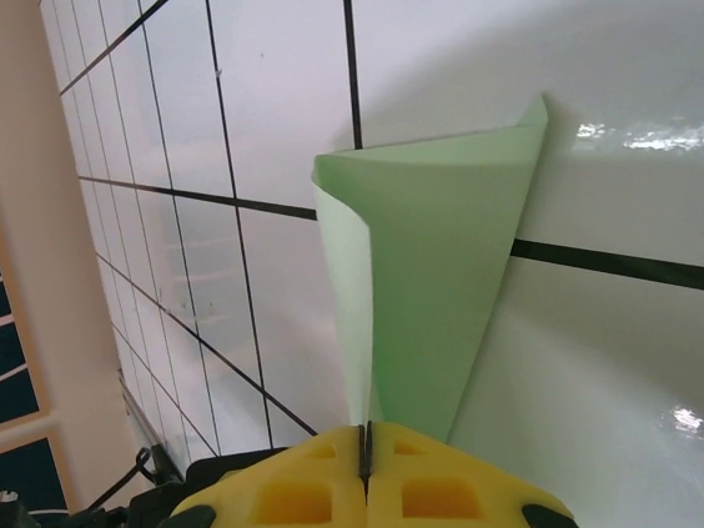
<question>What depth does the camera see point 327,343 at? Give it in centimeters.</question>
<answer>Looks like 19.0 cm.</answer>
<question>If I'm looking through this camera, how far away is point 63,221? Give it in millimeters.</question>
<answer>Looks like 665 mm.</answer>
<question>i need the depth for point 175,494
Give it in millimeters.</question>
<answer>It's roughly 176 mm from the lens.</answer>
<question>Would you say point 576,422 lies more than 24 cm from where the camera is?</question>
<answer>Nope.</answer>
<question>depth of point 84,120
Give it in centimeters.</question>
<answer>50.8 cm.</answer>
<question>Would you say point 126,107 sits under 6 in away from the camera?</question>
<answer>Nope.</answer>
